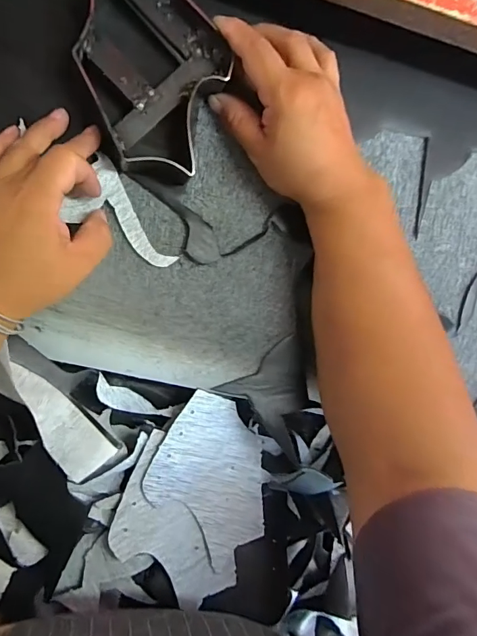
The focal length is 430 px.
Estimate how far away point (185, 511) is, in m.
0.339
